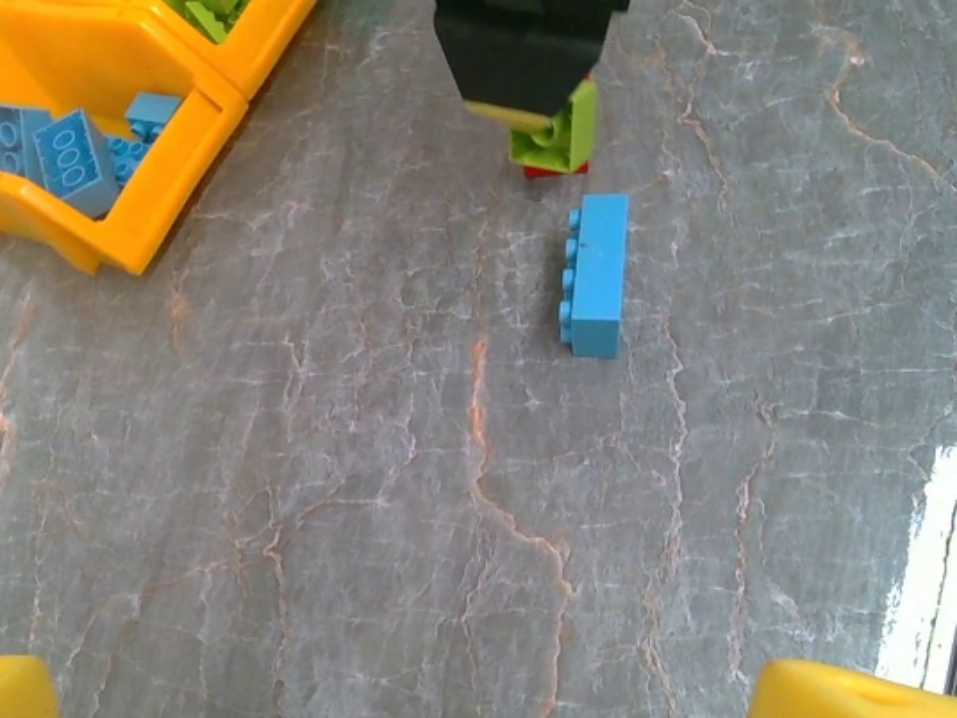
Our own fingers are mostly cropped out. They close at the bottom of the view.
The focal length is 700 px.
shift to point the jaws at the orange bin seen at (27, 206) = Left 18.2 cm, then up 2.3 cm
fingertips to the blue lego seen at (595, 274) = Right 8.0 cm, then up 0.4 cm, then forward 22.0 cm
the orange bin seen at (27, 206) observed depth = 33.8 cm
